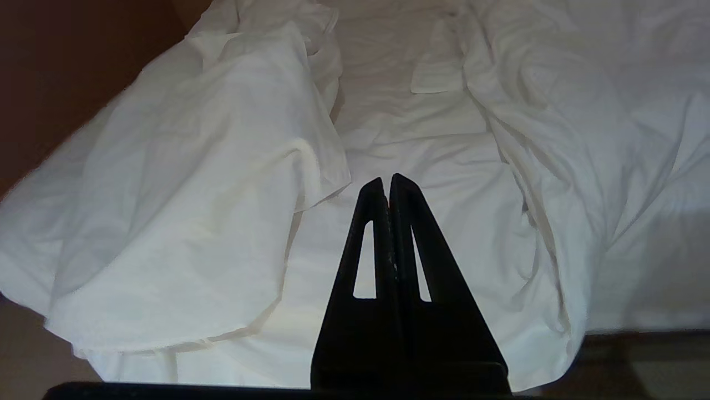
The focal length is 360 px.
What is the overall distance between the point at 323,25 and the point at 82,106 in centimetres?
152.3

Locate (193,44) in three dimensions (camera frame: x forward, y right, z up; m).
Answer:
(0.522, -0.237, 0.234)

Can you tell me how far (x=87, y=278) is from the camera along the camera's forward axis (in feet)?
1.226

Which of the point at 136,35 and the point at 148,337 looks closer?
the point at 148,337

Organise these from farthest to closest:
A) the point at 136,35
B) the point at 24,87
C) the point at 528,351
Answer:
the point at 136,35
the point at 24,87
the point at 528,351

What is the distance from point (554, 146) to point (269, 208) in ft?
0.995

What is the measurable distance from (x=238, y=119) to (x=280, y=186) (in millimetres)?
75

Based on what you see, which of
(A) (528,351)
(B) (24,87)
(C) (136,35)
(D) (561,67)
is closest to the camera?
(A) (528,351)

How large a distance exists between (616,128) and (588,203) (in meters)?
0.089

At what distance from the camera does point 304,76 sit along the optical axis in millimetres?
362

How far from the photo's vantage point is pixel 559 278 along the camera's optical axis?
0.344 m

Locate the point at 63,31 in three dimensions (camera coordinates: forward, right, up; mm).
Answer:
(1438, -1178, 699)

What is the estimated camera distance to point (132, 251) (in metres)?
0.354

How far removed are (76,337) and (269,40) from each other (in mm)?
363

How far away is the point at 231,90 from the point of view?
0.354 metres

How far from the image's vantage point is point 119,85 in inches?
66.65

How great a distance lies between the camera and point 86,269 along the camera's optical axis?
0.383 m

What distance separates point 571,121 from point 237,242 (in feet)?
1.227

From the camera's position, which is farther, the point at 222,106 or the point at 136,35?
the point at 136,35

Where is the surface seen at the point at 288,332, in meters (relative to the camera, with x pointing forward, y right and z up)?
(0.366, -0.069, -0.129)

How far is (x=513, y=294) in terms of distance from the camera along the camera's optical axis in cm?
34.7

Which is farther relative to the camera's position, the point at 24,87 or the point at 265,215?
the point at 24,87

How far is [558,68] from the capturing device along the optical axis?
1.463ft
